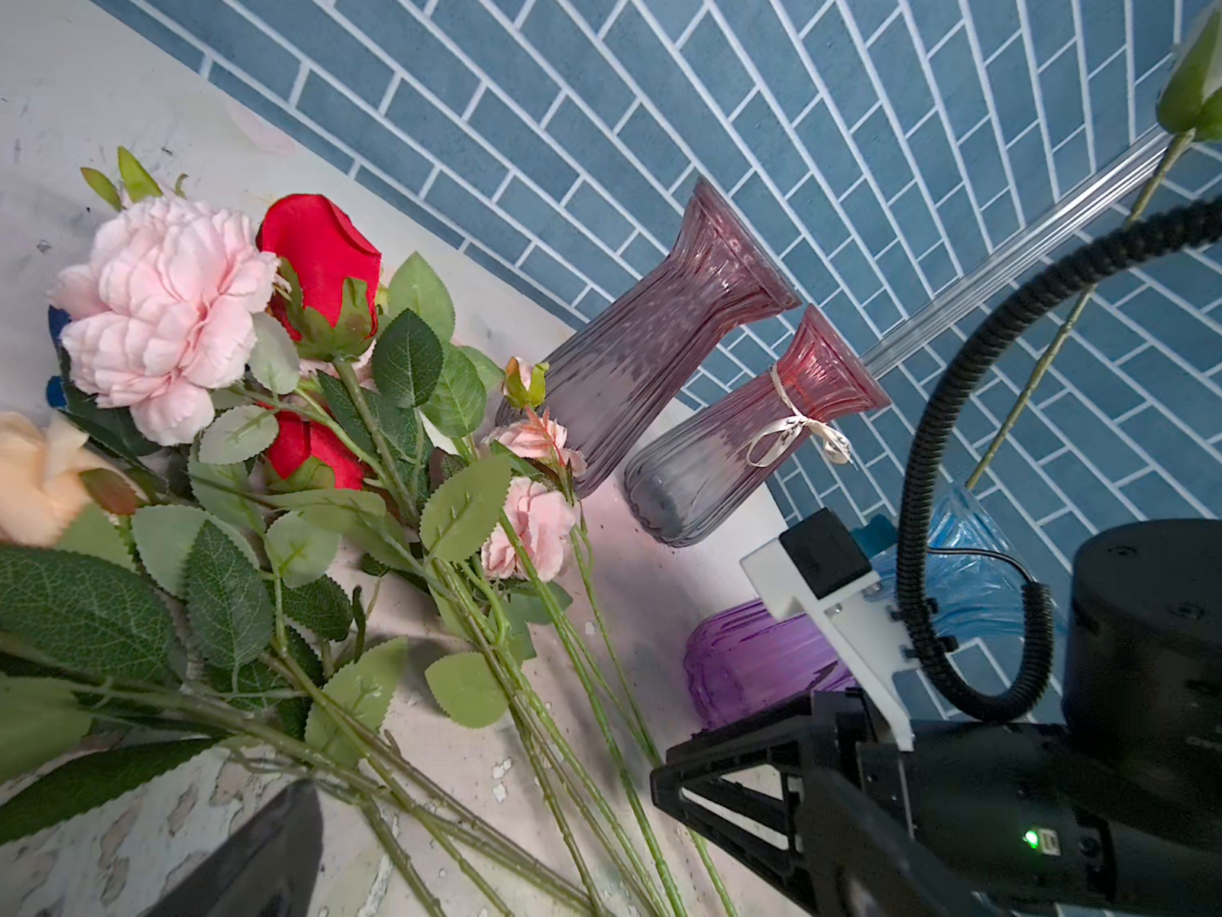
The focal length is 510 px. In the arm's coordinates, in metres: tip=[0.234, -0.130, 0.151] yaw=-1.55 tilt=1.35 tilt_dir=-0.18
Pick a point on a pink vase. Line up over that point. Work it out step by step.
Pink vase: at (694, 475)
Spot straight below the gripper: below the picture
Offset right in the picture ≈ 0.231 m
Offset up in the picture ≈ 0.313 m
Picture right, in the arm's axes = (cos(yaw), sin(yaw)) = (cos(-1.55), sin(-1.55)) = (0.021, -1.000)
Picture up, in the arm's axes = (-sin(yaw), cos(yaw)) = (1.000, 0.021)
Move = offset right * picture right + offset up * picture up = 0.231 * (0.021, -1.000) + 0.313 * (1.000, 0.021) = (0.318, -0.224) m
Target = tip + move = (0.234, -0.130) + (0.318, -0.224) = (0.552, -0.354) m
Distance to move = sqrt(0.318^2 + (-0.224)^2) = 0.389 m
Already lined up (within 0.02 m)? 0.389 >= 0.02, so no
